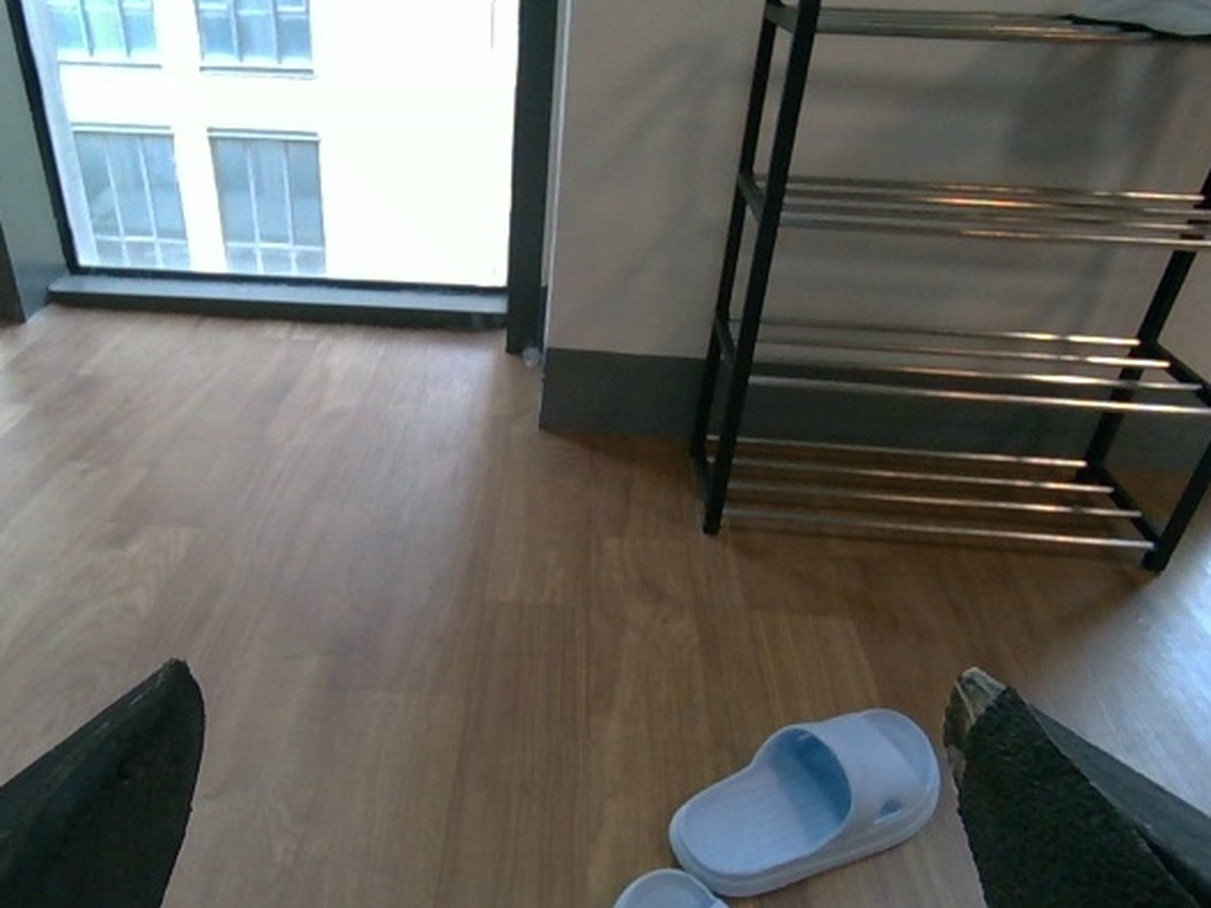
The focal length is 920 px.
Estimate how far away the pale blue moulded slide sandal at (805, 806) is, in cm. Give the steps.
True size ≈ 10.2 cm
Edge pixels: (779, 732), (828, 868)
Size in pixels = √((828 - 779)² + (868 - 732)²) = 145 px
Depth = focal length · true size / size in pixels = 920 · 10.2 / 145 = 64.7 cm
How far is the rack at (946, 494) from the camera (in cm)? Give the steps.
True size ≈ 51.9 cm
Edge pixels: (729, 233), (1186, 271)
Size in pixels = √((1186 - 729)² + (271 - 233)²) = 459 px
Depth = focal length · true size / size in pixels = 920 · 51.9 / 459 = 104.0 cm
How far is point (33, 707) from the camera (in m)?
0.78
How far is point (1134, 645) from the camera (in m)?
0.86
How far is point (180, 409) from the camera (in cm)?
124.6
